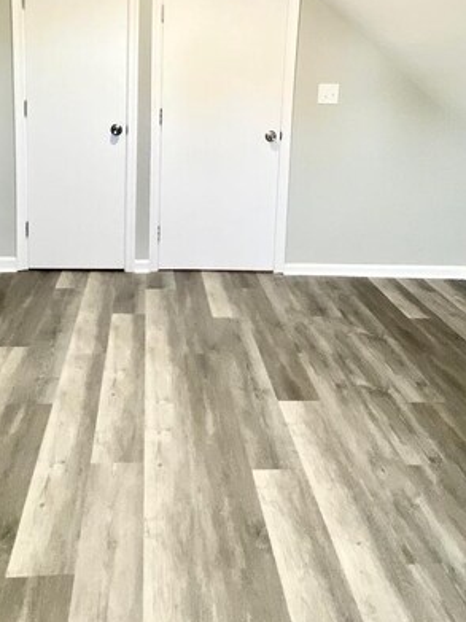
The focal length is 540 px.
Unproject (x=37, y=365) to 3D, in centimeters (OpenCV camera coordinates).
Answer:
(-88, 21, 250)

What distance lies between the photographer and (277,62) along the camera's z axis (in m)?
3.15

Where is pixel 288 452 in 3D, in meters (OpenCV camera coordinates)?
(0.18, 0.45, 2.12)

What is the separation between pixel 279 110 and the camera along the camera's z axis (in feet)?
10.7

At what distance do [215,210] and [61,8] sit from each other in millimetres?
1578

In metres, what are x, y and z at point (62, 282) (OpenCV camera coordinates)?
(-1.06, -0.21, 3.35)

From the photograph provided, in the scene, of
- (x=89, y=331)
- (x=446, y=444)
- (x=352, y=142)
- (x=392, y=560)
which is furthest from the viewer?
(x=352, y=142)

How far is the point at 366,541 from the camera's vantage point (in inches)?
71.1

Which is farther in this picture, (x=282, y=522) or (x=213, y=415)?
(x=213, y=415)

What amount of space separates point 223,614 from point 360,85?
2.84 metres

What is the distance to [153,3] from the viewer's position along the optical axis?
2902mm

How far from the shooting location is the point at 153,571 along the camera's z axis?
164cm

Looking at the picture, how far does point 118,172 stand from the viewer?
3.30 m

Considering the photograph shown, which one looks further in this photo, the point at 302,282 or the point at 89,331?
the point at 302,282

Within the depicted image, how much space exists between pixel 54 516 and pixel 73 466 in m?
0.21

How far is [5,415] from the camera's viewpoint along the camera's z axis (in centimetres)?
217

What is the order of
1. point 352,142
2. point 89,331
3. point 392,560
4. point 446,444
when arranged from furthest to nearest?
point 352,142
point 89,331
point 446,444
point 392,560

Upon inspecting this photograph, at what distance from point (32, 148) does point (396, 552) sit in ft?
8.94

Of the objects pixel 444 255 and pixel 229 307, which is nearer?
pixel 229 307

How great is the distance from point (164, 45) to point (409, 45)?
1.41 metres

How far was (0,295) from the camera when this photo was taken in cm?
313

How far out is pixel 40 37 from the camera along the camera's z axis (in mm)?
2888

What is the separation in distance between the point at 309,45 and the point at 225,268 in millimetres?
1533
